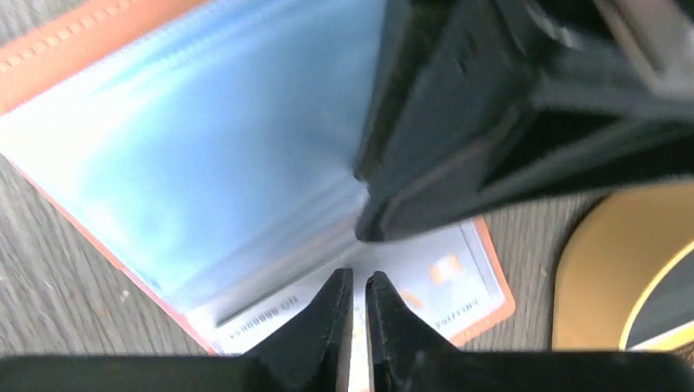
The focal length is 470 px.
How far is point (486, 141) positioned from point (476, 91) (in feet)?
0.041

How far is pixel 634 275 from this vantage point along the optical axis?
0.492 feet

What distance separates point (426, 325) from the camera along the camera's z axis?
0.310ft

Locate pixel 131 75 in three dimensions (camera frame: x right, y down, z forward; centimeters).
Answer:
(-5.1, -2.8, 11.4)

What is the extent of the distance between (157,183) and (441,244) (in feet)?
0.299

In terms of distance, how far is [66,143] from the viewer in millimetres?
119

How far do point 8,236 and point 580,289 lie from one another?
0.603 ft

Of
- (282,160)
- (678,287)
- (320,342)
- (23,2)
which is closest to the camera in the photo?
(320,342)

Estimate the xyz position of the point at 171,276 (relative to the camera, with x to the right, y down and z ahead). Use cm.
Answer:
(-5.1, 2.4, 13.6)

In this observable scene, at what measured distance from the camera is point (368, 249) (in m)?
0.154

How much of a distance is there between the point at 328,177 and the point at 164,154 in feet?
0.147

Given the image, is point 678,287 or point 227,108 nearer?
point 227,108

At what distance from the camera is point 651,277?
5.70 inches

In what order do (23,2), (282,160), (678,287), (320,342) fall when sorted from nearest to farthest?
(320,342) < (23,2) < (282,160) < (678,287)

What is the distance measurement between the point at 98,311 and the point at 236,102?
0.077m

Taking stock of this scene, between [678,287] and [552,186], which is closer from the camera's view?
[552,186]

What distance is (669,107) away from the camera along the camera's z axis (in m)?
0.063

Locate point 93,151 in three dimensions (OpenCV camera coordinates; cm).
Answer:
(-6.4, -1.1, 12.1)

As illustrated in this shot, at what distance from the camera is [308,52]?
12.3 centimetres

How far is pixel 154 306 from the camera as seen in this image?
0.145m

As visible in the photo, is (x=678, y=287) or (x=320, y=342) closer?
(x=320, y=342)

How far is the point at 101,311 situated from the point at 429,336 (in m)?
0.104

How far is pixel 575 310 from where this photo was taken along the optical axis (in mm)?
175
